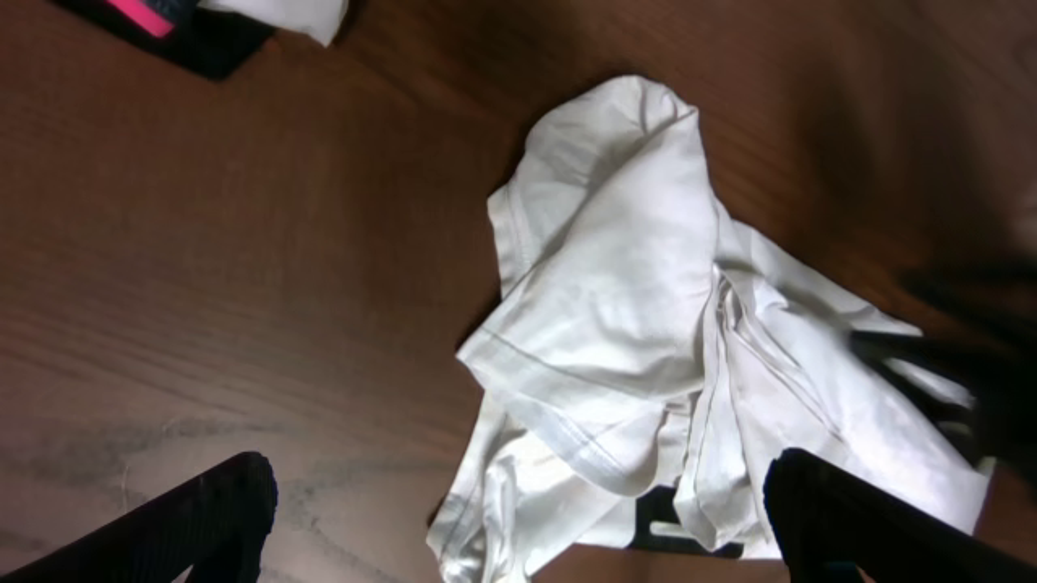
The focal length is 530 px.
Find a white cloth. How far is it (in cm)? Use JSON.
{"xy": [660, 361], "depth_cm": 31.3}
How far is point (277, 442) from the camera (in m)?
0.27
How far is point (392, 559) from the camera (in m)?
0.28
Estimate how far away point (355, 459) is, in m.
0.28
